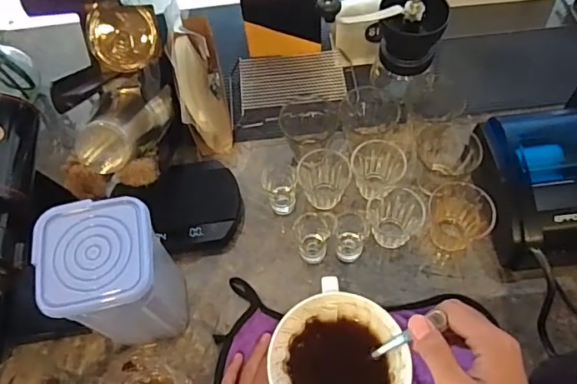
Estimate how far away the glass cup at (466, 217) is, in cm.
62.9
